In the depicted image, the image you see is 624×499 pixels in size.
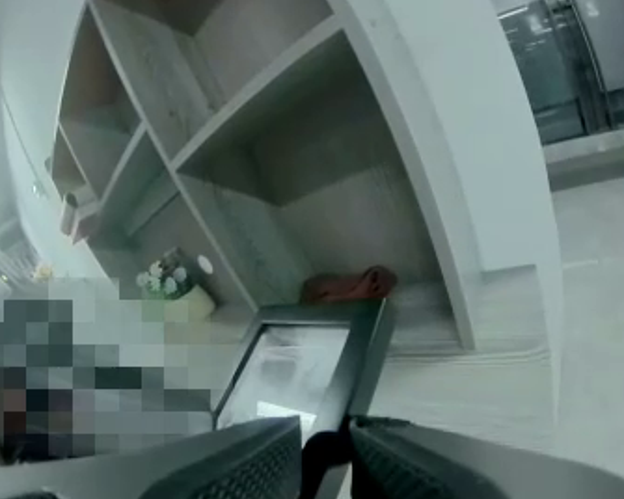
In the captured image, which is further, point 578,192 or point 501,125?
point 578,192

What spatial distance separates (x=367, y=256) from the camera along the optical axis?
1.295 ft

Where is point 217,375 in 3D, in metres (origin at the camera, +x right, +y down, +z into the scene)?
(-0.147, 0.190, 0.391)

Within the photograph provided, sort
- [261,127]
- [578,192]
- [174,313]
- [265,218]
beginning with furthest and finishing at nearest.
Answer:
[578,192]
[174,313]
[265,218]
[261,127]

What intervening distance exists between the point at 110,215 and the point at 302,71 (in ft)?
2.037

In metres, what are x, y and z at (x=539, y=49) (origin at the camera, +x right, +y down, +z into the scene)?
(1.986, -1.854, 1.799)

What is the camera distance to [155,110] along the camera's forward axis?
30.7cm

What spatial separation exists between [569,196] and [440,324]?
2.531m

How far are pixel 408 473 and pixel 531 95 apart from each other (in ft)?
10.415

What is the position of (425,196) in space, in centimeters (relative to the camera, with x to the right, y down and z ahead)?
(7.9, -3.8, 18.6)

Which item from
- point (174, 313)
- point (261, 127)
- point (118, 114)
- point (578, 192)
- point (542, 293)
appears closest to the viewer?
point (542, 293)

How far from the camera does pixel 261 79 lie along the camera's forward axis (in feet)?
0.673

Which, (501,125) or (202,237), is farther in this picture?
(202,237)

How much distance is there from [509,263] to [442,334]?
0.430 feet

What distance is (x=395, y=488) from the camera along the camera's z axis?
6.5 centimetres

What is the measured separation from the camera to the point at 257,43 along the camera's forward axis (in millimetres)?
319

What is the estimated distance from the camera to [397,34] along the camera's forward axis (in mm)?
228

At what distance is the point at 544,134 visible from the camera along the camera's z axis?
2107mm

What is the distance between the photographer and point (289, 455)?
0.293 ft

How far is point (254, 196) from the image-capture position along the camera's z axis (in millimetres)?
404

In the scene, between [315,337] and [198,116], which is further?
[198,116]

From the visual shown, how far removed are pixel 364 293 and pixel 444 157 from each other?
0.626ft

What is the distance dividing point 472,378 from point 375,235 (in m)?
0.224
